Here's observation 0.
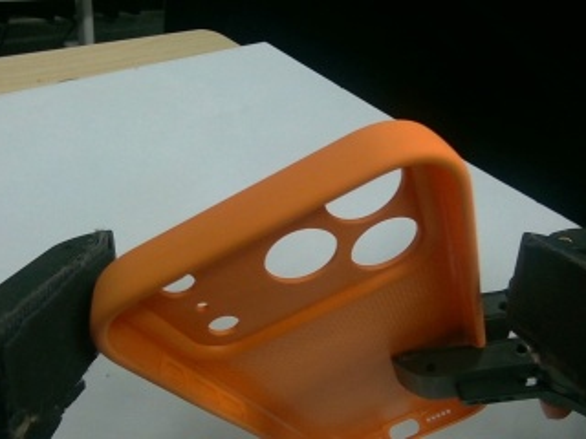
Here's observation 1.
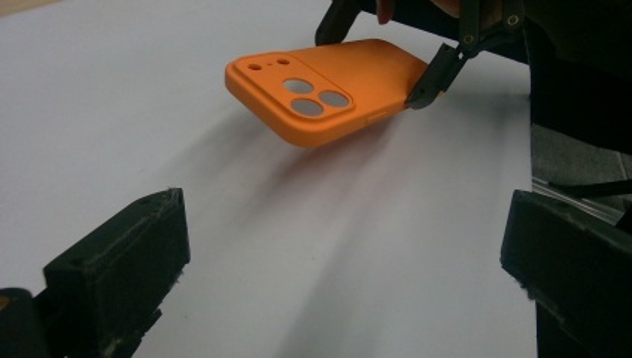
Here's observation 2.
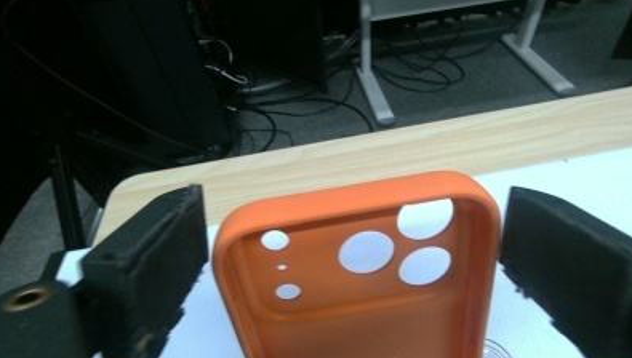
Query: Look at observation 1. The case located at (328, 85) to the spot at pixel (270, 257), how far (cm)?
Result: The distance of the case located at (328, 85) from the spot at pixel (270, 257) is about 10.3 cm.
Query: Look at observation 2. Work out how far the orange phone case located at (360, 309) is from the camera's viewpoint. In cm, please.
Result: The orange phone case located at (360, 309) is at a depth of 10.0 cm.
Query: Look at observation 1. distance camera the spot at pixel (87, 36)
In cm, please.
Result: The z-distance from the camera to the spot at pixel (87, 36) is 30.7 cm.
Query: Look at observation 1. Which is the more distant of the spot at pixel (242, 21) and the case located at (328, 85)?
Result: Seen from the camera, of the spot at pixel (242, 21) and the case located at (328, 85) the further one is the spot at pixel (242, 21).
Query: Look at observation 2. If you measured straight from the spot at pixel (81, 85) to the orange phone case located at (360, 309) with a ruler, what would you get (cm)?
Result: The actual distance between the spot at pixel (81, 85) and the orange phone case located at (360, 309) is close to 117.4 cm.
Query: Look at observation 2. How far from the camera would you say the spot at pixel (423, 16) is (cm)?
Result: By my estimate, the spot at pixel (423, 16) is 181.1 cm from the camera.
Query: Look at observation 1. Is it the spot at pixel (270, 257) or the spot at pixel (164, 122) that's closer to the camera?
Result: Looking at the spot at pixel (270, 257) and the spot at pixel (164, 122), what sits nearer the lens is the spot at pixel (270, 257).
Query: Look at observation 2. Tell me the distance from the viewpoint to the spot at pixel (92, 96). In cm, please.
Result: The z-distance from the camera to the spot at pixel (92, 96) is 102.8 cm.
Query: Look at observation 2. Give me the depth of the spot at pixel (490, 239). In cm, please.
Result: In camera coordinates, the spot at pixel (490, 239) has a depth of 8.3 cm.
